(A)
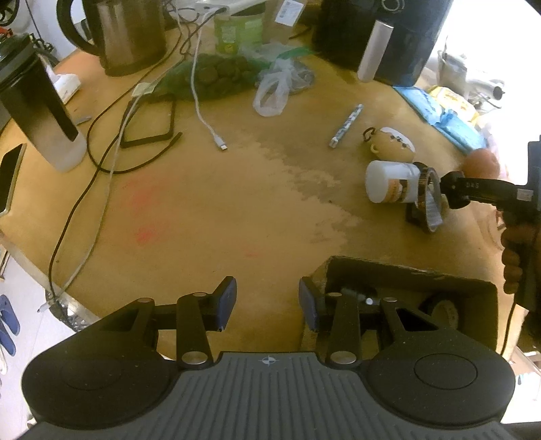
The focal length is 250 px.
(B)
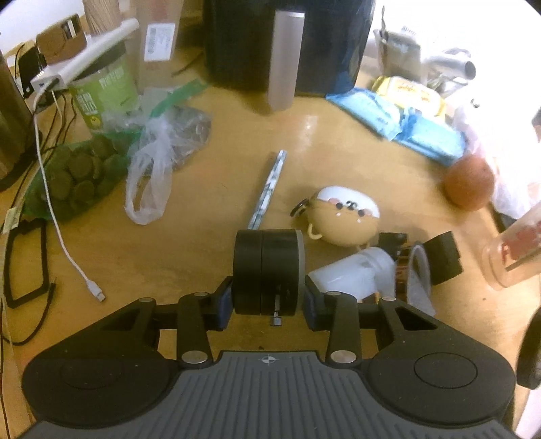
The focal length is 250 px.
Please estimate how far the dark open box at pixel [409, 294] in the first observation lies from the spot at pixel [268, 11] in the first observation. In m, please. About 0.54 meters apart.
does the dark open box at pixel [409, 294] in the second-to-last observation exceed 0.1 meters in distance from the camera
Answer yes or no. Yes.
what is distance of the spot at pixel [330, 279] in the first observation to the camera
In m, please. Close to 0.22 meters.
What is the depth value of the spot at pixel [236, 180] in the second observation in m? It's roughly 0.27 meters from the lens.
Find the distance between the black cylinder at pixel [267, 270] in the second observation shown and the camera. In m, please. The black cylinder at pixel [267, 270] in the second observation shown sits about 0.12 meters away.
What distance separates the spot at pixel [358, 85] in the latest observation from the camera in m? The depth is 0.40 meters.
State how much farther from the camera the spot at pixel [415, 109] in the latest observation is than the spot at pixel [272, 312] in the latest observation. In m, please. That's about 0.19 meters.
